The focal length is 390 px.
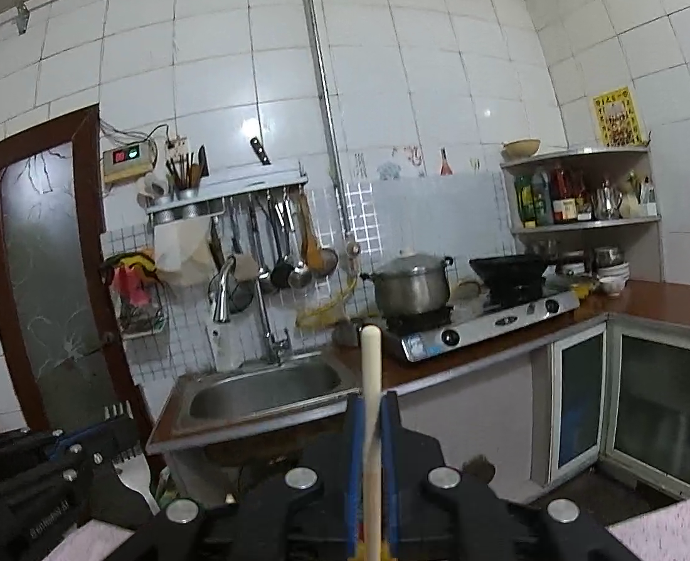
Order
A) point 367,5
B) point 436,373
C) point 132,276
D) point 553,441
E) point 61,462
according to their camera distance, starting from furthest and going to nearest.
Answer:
point 367,5 > point 132,276 > point 553,441 > point 436,373 > point 61,462

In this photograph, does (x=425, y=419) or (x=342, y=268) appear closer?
(x=425, y=419)

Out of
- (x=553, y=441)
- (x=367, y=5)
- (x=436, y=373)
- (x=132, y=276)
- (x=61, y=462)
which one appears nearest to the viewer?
(x=61, y=462)

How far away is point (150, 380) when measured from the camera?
4.474 feet

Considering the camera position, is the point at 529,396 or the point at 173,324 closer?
the point at 529,396

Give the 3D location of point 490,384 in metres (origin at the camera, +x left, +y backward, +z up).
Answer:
(-0.456, -1.129, -0.325)

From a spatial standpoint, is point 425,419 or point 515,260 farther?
point 515,260

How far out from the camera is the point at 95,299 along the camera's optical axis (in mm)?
1293

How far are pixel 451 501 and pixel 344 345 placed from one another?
1.391 meters

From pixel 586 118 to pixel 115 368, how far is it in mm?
2523

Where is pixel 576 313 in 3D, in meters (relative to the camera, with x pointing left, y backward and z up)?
(-0.845, -1.236, -0.112)

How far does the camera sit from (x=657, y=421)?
3.259ft

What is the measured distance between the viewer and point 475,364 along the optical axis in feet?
3.342

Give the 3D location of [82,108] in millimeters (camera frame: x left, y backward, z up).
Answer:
(1095, -1214, 722)

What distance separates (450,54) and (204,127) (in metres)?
1.195

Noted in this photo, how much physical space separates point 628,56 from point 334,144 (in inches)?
59.04

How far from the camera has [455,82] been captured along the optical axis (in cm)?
163.0

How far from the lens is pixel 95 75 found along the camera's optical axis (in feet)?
3.986

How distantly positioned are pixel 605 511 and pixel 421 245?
53.04 inches

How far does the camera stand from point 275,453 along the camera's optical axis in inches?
38.64

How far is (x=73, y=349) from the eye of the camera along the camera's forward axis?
1.288 m

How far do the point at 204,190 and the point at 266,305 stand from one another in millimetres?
483

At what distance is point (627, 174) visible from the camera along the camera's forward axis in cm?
142.4
